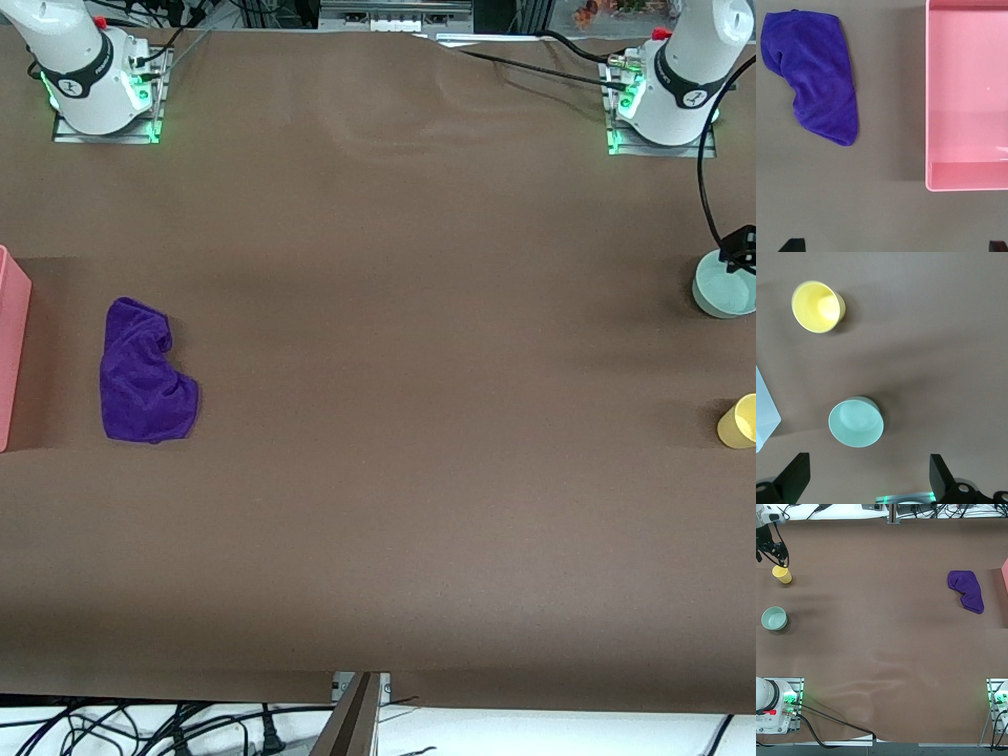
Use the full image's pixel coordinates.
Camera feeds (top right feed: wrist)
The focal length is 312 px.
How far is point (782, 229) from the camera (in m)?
0.680
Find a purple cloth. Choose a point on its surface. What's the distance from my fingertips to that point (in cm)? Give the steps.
Where the fingertips would meet: at (900, 246), depth ≈ 16.4 cm
Purple cloth: at (811, 72), depth ≈ 54.1 cm
Ahead = object depth - fingertip depth = 54.1 - 16.4 = 37.7 cm
Right of the fingertips ≈ -18.1 cm
Down from the fingertips ≈ -16.6 cm
Total distance = √(ahead² + right² + down²) = √(37.7² + (-18.1)² + (-16.6)²) = 45.0 cm
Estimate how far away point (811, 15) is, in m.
0.531
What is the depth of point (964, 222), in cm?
68.6
